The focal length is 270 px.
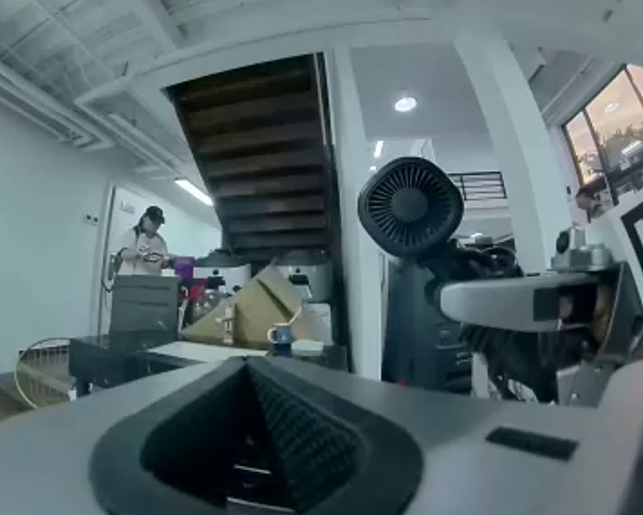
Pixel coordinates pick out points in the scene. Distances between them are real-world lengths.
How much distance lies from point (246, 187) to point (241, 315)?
1.821m

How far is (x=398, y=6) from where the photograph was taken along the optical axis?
1.356 meters

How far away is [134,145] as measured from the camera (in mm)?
2331

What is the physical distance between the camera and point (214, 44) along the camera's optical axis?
4.491 ft

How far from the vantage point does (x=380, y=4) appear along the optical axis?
1378mm

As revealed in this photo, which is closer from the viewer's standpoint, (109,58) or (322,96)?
(109,58)

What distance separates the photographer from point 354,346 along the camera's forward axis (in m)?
1.867

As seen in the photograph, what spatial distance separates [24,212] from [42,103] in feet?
3.401

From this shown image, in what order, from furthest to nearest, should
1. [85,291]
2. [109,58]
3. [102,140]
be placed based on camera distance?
1. [85,291]
2. [102,140]
3. [109,58]

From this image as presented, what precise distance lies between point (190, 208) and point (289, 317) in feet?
12.502

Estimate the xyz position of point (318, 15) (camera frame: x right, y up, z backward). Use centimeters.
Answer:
(8.3, 155.0, -139.5)

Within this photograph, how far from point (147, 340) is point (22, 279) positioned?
193.8 cm

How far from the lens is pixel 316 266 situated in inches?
89.03

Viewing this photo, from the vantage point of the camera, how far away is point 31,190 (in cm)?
154.6

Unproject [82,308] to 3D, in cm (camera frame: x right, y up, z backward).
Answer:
(-251.2, -65.9, -222.3)

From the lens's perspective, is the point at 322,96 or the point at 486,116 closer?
the point at 486,116

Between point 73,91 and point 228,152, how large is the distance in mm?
1694

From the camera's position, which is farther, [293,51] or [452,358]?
[293,51]

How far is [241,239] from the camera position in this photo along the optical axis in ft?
10.815

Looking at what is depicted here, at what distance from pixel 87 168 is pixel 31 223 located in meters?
0.942

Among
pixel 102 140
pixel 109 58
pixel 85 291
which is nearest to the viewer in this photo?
pixel 109 58

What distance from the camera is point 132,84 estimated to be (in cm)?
149.7

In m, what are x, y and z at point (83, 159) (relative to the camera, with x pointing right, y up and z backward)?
(-2.568, 1.037, -2.115)
